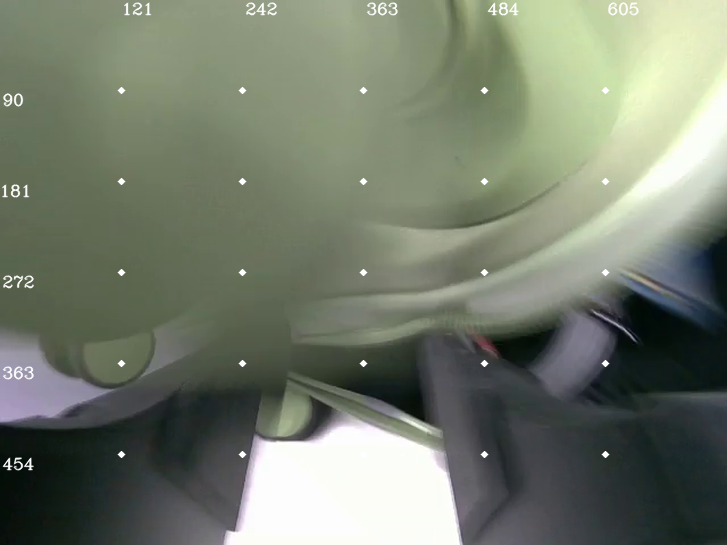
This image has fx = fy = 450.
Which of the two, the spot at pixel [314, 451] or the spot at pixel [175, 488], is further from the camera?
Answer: The spot at pixel [314, 451]
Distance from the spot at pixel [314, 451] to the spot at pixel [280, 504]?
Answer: 55 millimetres
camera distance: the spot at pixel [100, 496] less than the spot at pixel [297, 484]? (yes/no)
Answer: Yes
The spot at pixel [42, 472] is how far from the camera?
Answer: 57 millimetres
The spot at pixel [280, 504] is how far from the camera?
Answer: 401 millimetres
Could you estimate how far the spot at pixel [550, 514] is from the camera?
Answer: 74 millimetres
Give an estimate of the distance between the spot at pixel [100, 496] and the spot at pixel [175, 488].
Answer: 28 millimetres
